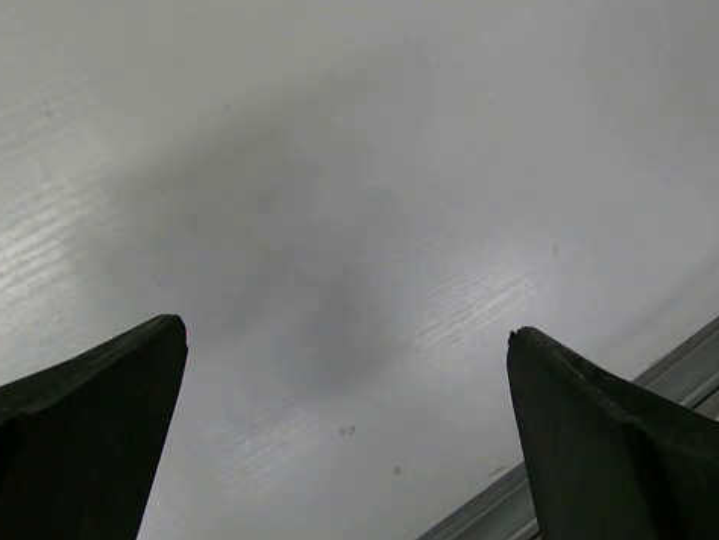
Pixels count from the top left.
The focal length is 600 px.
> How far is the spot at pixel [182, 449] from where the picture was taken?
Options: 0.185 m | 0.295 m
0.295 m
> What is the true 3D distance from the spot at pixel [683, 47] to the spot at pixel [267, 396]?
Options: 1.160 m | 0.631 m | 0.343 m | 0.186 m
0.343 m
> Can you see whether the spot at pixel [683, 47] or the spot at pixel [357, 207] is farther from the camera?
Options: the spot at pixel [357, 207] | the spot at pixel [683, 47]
the spot at pixel [683, 47]
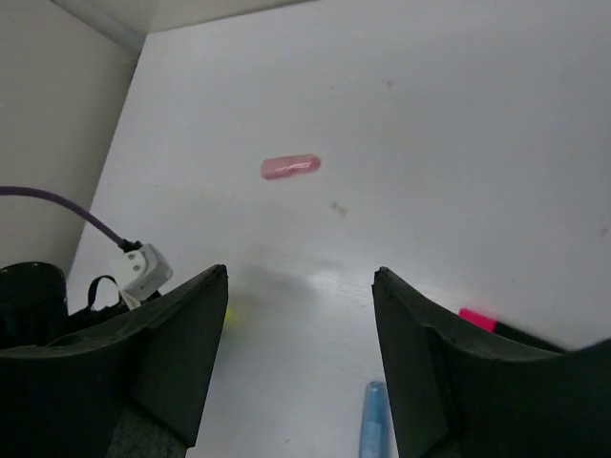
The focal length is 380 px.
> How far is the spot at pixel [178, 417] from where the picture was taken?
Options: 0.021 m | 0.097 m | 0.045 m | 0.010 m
0.097 m
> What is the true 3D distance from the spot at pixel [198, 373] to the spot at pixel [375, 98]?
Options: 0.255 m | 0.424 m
0.424 m
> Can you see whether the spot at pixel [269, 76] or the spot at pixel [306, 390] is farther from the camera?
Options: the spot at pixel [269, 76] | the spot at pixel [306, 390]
the spot at pixel [269, 76]
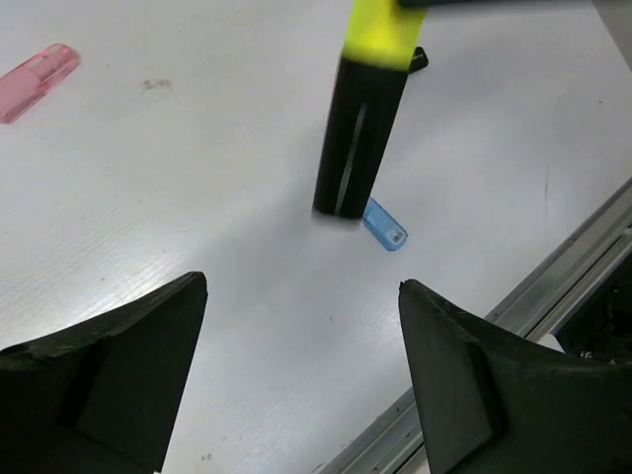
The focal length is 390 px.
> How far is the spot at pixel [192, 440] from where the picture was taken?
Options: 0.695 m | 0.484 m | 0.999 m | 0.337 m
0.337 m
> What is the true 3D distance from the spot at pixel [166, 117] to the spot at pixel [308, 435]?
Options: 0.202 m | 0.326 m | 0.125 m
0.326 m
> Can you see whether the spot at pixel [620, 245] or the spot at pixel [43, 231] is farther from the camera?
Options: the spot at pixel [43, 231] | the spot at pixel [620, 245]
the spot at pixel [620, 245]
